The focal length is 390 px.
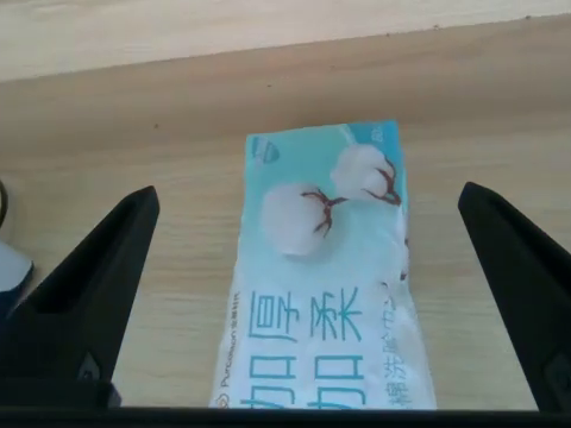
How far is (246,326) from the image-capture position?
188mm

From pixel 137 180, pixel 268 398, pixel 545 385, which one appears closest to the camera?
pixel 545 385

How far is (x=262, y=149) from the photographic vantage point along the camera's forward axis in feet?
0.844

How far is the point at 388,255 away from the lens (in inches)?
7.76

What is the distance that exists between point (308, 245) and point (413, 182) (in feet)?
0.446

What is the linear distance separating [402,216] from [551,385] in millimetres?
136

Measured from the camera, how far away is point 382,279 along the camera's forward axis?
0.188 meters

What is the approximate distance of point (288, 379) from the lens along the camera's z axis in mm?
171

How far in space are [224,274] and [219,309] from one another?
27 millimetres

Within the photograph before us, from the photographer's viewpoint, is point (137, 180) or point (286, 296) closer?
point (286, 296)

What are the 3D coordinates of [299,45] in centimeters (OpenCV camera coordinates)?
(1.5, -17.9, 41.1)

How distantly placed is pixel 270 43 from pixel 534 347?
0.395m

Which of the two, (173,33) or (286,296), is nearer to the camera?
(286,296)

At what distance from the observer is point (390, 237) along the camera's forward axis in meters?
0.203

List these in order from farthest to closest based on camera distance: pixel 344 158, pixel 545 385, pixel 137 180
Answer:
pixel 137 180, pixel 344 158, pixel 545 385

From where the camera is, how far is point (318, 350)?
175 mm

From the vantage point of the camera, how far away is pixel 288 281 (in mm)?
197

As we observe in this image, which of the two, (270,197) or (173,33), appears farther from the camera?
(173,33)

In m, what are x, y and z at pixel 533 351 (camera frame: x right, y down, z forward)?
(0.057, 0.031, 0.088)

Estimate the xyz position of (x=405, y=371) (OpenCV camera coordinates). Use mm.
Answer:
(51, 68, 166)

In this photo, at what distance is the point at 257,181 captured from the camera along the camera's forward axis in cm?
24.1
